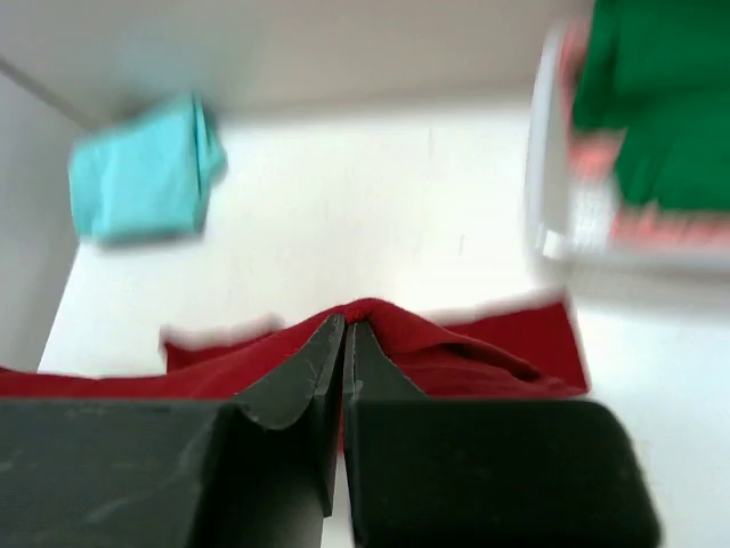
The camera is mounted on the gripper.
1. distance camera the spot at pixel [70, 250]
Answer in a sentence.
Looking through the camera, the spot at pixel [70, 250] is about 0.83 m away.
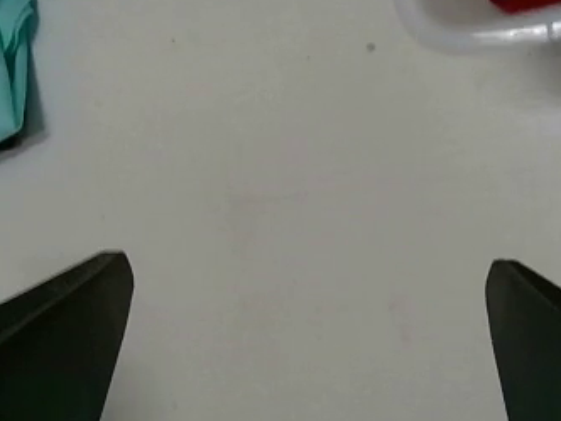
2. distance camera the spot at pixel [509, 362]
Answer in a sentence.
Looking through the camera, the spot at pixel [509, 362] is about 0.13 m away.
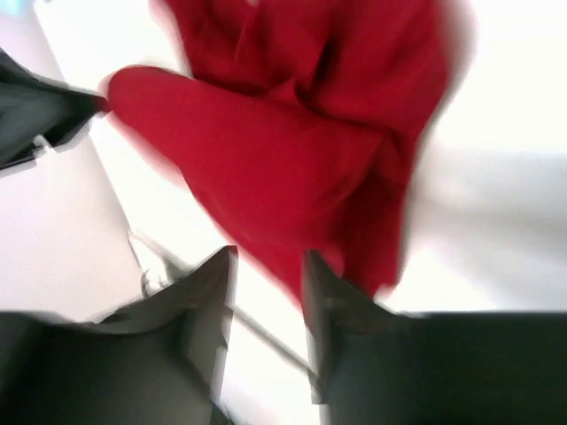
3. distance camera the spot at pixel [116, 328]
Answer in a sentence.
Looking through the camera, the spot at pixel [116, 328] is about 0.06 m away.
